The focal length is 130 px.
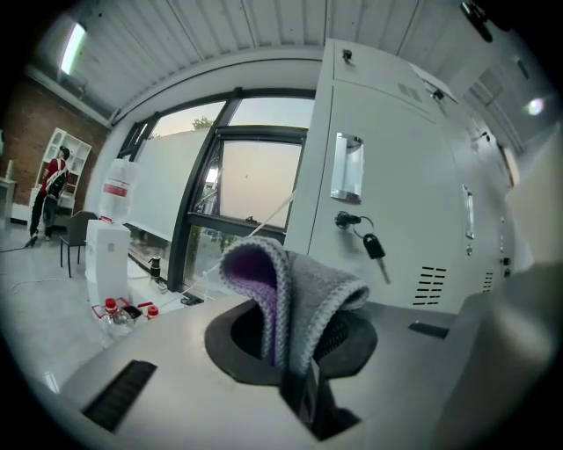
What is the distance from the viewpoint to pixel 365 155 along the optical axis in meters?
0.16

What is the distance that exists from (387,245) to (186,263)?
1.38 metres

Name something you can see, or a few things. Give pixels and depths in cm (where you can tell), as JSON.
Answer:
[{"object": "grey knitted cloth", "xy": [310, 297]}, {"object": "door", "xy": [396, 202], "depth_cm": 15.0}, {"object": "person", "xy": [50, 190]}, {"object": "window", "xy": [254, 184]}]

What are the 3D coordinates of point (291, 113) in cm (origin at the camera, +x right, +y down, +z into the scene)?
(7.8, -107.7, 108.3)

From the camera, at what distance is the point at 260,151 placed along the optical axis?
1.08m

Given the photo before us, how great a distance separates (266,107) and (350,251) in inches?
64.25

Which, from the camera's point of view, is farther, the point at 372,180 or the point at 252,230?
the point at 252,230

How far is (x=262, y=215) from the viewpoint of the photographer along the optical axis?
3.877ft

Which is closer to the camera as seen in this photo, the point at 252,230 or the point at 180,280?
the point at 252,230

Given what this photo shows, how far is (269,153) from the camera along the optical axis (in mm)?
1065

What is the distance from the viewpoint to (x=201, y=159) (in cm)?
101.4

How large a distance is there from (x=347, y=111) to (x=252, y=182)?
1049mm

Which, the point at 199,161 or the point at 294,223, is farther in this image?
the point at 199,161

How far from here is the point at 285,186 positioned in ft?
3.54

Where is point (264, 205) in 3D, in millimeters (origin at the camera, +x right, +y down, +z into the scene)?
(-170, -161, 1155)

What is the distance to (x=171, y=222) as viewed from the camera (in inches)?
41.93

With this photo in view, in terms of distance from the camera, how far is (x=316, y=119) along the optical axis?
179 millimetres

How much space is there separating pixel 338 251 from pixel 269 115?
149.3 centimetres
